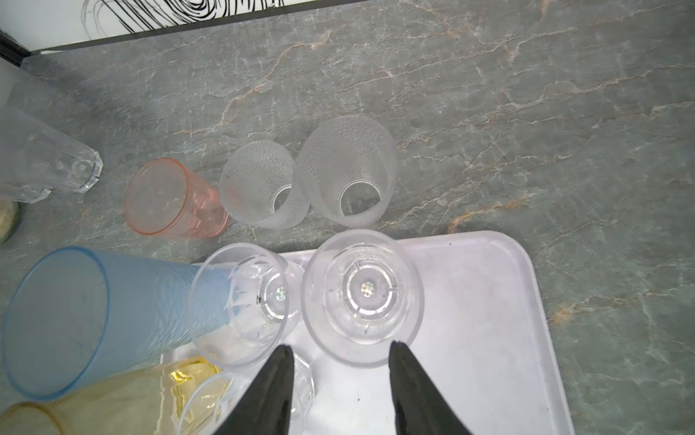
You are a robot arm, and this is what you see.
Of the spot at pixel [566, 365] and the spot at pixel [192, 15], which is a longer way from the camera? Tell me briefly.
The spot at pixel [192, 15], I'd say.
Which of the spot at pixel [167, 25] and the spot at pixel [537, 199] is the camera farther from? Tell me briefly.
The spot at pixel [167, 25] is the farther one.
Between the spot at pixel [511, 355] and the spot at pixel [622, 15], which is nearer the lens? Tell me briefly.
The spot at pixel [511, 355], it seems.
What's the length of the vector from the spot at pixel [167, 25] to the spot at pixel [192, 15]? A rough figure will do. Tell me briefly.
Estimated: 6 cm.
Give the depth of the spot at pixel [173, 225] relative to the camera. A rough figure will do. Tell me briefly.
Around 23 cm.
